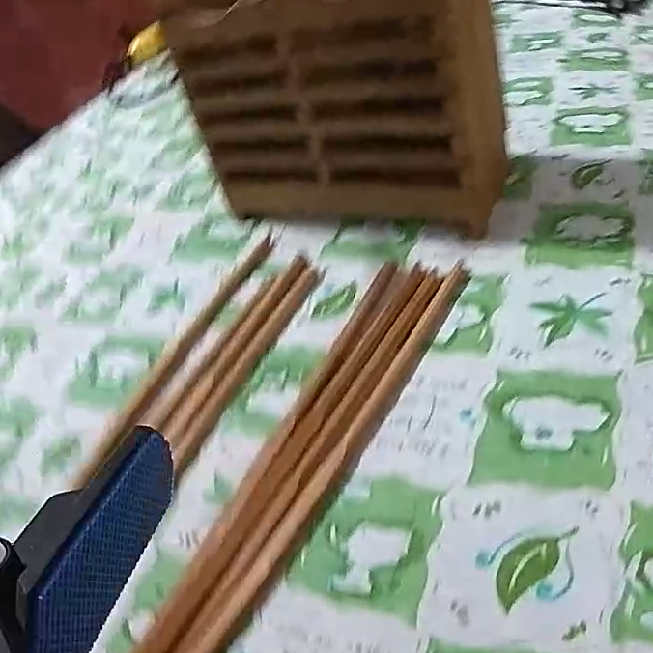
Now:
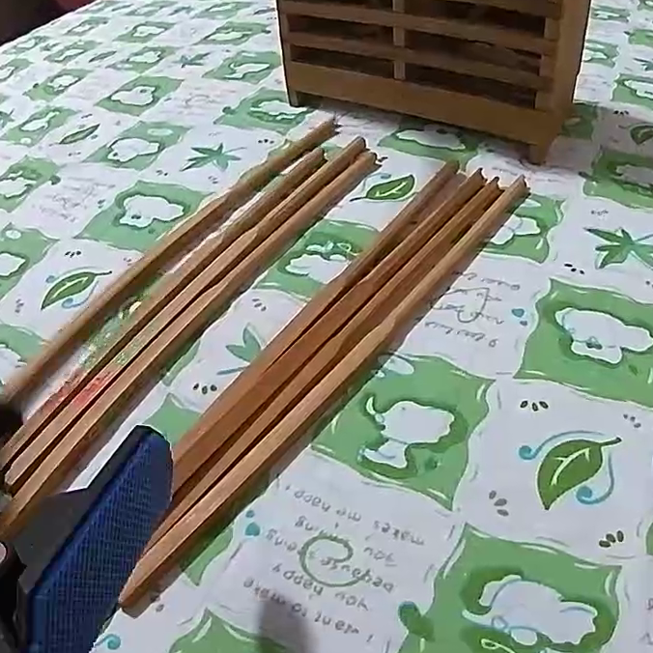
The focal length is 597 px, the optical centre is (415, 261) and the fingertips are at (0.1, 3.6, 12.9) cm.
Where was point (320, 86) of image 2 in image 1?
[259, 202]
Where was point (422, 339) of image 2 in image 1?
[376, 459]
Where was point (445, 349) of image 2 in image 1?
[399, 466]
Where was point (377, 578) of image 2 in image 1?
out of view
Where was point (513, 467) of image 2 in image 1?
[471, 575]
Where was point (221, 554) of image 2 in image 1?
out of view
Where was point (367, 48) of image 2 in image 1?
[290, 160]
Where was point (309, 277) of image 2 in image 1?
[267, 413]
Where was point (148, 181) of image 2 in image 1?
[115, 333]
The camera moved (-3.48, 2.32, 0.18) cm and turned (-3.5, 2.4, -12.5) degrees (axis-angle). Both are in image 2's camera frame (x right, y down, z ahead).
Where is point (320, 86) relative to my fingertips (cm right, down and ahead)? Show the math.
In image 1: (259, 202)
Lens distortion: small
Corrected for the turn = (259, 202) rotated by (3.5, -2.4, 12.5) degrees = (251, 128)
Shift in x = 251 - 320 = -69 px
Pixels from centre = 251 - 415 = -164 px
Depth = (focal length * move right - pixels from centre * move ahead) / shift = (597 * (-3.48) - (-164) * 0.18) / (-69) = (-2077.56 - (-29.52)) / (-69) = -2048.04 / (-69) = 29.7 cm
Right of the camera ~ -4.9 cm
Down from the camera ~ -9.1 cm
From the fingertips = (right, down, depth) - fingertips = (-4.9, -9.1, 29.7) - (0.1, 3.6, 12.9) = (-5.0, -12.7, 16.8) cm
Would closing now pinch that exact spot? no
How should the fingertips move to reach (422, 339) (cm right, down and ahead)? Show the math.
In image 1: (376, 459)
Lens distortion: small
Corrected for the turn = (376, 459) rotated by (3.5, -2.4, 12.5) degrees = (314, 405)
Shift in x = 314 - 422 = -108 px
Pixels from centre = 314 - 415 = -101 px
Depth = (focal length * move right - pixels from centre * move ahead) / shift = (597 * (-3.48) - (-101) * 0.18) / (-108) = (-2077.56 - (-18.18)) / (-108) = -2059.38 / (-108) = 19.1 cm
Right of the camera = (x - centre x) * depth / focal length = (422 - 415) * 19.1 / 597 = 0.2 cm
Down from the camera = (y - centre y) * depth / focal length = (339 - 261) * 19.1 / 597 = 2.5 cm
From the fingertips = (right, down, depth) - fingertips = (0.2, 2.5, 19.1) - (0.1, 3.6, 12.9) = (0.1, -1.1, 6.2) cm
Would closing now pinch that exact spot? no
